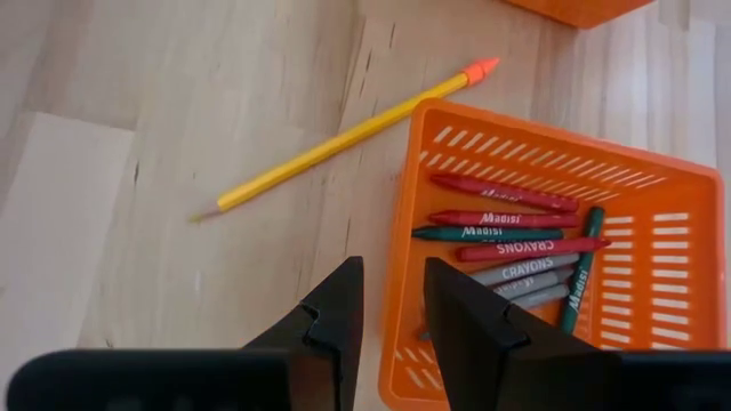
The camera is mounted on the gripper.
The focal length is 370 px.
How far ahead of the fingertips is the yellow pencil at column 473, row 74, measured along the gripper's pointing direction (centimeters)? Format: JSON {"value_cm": 12}
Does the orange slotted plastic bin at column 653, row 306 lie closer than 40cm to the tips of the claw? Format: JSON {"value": true}
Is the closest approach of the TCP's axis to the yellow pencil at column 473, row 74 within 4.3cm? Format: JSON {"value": false}
